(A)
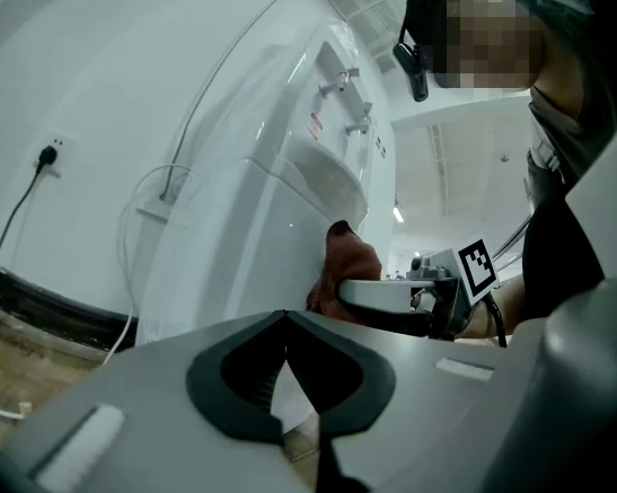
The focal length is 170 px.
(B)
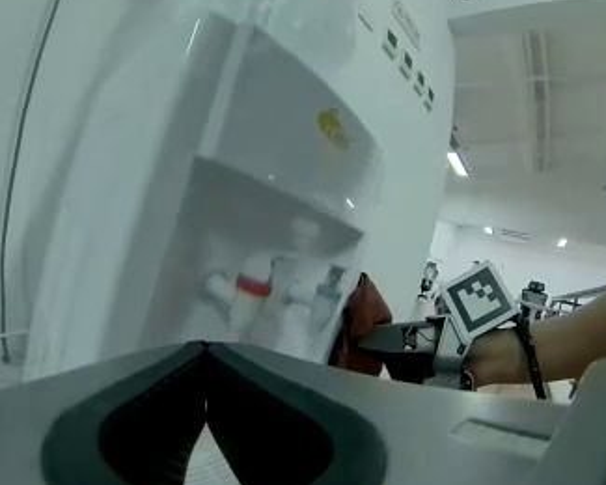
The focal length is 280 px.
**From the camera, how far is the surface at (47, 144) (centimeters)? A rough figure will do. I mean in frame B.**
The surface at (47, 144) is at a depth of 25 centimeters.

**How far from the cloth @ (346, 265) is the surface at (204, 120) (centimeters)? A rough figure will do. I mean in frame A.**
The segment joining the surface at (204, 120) and the cloth @ (346, 265) has a length of 46 centimeters.

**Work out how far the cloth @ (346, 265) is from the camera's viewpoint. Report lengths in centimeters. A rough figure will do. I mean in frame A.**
The estimated depth of the cloth @ (346, 265) from the camera is 19 centimeters.

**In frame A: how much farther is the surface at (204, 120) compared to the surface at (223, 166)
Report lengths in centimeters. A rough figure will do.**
From the camera, the surface at (204, 120) is more distant than the surface at (223, 166) by 16 centimeters.

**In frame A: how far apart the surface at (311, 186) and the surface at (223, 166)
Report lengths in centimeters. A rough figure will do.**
From the surface at (311, 186) to the surface at (223, 166) it is 10 centimeters.

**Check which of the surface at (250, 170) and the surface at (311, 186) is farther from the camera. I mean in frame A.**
Comparing the surface at (250, 170) with the surface at (311, 186), the object at greater depth is the surface at (311, 186).

